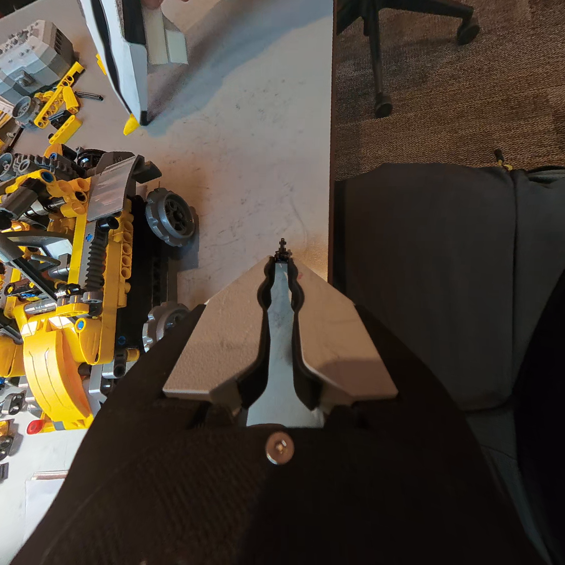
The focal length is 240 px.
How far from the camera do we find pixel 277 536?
3.9 centimetres

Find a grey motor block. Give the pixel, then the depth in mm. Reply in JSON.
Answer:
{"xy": [27, 61], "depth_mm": 260}

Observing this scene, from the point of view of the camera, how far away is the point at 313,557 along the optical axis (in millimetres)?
37

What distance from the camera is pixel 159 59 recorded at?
196mm

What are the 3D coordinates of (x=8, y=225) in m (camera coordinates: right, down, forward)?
(-0.122, -0.025, 0.105)

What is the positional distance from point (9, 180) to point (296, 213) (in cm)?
15.2

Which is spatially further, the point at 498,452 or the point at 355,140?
the point at 355,140

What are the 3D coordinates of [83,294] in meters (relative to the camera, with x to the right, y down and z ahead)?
(-0.101, 0.006, 0.120)

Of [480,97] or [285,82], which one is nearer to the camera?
[285,82]

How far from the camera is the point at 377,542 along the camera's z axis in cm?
3.9

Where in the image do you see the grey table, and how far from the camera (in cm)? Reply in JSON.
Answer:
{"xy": [260, 137], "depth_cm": 18.7}

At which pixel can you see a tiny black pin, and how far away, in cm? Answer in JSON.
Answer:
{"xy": [283, 249], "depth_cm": 14.8}

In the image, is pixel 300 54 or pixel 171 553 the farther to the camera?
pixel 300 54

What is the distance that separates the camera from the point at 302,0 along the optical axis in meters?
0.208

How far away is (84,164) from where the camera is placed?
17.2cm

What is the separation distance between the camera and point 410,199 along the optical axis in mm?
244

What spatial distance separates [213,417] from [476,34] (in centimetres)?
142.1

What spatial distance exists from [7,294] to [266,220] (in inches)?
5.87

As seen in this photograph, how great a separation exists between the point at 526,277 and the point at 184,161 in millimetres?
294

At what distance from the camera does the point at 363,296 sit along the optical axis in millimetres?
240
